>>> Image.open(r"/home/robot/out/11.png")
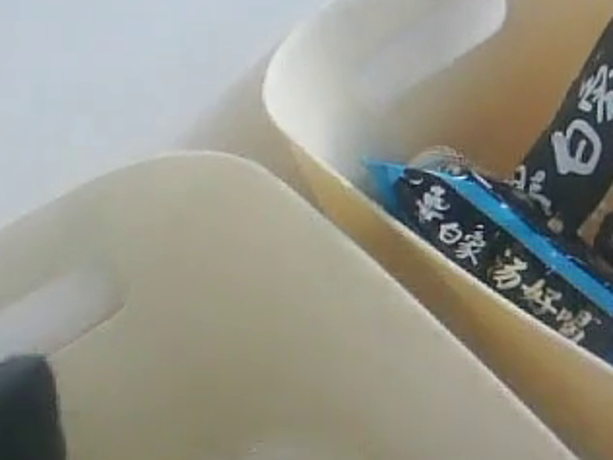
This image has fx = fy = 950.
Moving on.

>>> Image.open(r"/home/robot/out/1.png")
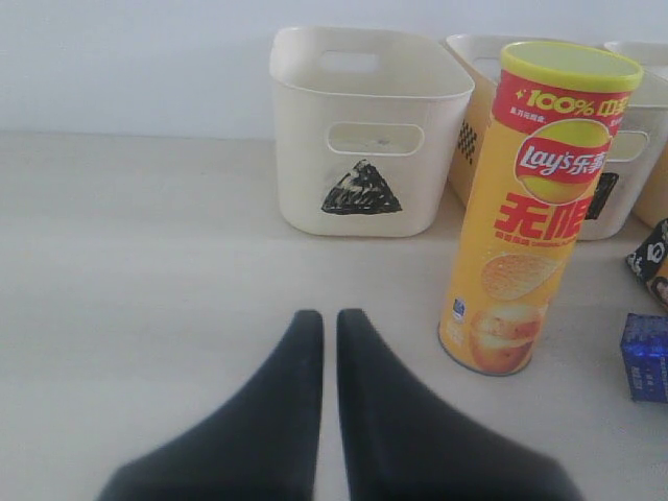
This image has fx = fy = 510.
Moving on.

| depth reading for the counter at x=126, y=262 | 42.3 centimetres |
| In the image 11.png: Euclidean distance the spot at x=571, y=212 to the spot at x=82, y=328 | 17.2 centimetres |
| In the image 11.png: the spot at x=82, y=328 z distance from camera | 33.9 centimetres |
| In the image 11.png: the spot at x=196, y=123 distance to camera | 32.4 centimetres |
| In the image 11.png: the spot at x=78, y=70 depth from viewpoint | 29.5 centimetres |
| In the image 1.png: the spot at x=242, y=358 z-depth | 34.5 centimetres |
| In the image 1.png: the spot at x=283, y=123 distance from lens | 41.3 centimetres |
